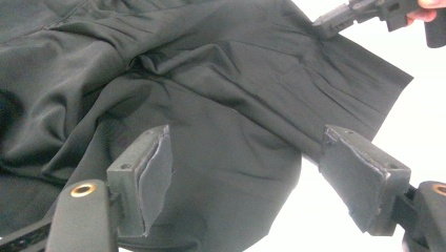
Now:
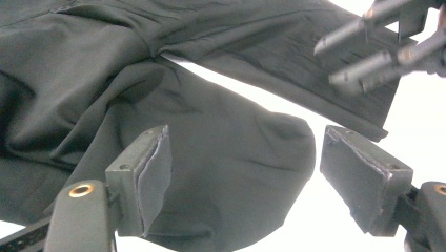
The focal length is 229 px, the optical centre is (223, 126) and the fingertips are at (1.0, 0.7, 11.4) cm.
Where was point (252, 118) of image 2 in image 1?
[239, 129]
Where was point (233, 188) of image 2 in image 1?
[222, 197]
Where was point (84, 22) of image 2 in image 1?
[74, 39]
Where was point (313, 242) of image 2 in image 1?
[302, 247]
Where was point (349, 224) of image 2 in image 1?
[345, 224]
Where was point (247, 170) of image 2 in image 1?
[236, 180]
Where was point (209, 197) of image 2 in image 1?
[199, 207]
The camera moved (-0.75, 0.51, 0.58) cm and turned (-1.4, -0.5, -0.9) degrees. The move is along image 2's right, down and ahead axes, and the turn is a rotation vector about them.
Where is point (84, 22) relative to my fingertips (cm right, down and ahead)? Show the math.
Same point in image 1: (74, 39)
Lens distortion: small
With the camera's turn undone = (74, 39) rotated by (1.4, 0.5, 0.9) degrees = (77, 31)
Shift in y = 31 - 22 = 9 px, too small to triangulate
Depth: about 21.3 cm
Right of the camera = (x - centre x) * depth / focal length = (84 - 223) * 21.3 / 229 = -12.9 cm
Down from the camera = (y - centre y) * depth / focal length = (22 - 126) * 21.3 / 229 = -9.7 cm
From the fingertips = (right, down, depth) - fingertips = (-12.9, -9.7, 21.3) - (1.0, 0.7, 11.4) = (-13.9, -10.4, 9.9) cm
Would the fingertips close on that exact spot? no
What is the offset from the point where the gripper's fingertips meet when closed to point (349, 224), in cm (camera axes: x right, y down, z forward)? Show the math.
Same point in image 1: (345, 224)
Lens distortion: small
With the camera's turn undone = (345, 224) rotated by (1.4, 0.5, 0.9) degrees = (345, 220)
Shift in x = 345 - 349 = -4 px, too small to triangulate
Depth: about 15.2 cm
Right of the camera: about 8.5 cm
Down from the camera: about 6.6 cm
From the fingertips = (right, down, depth) - fingertips = (8.5, 6.6, 15.2) - (1.0, 0.7, 11.4) = (7.5, 5.9, 3.8) cm
Would the fingertips close on that exact spot? no
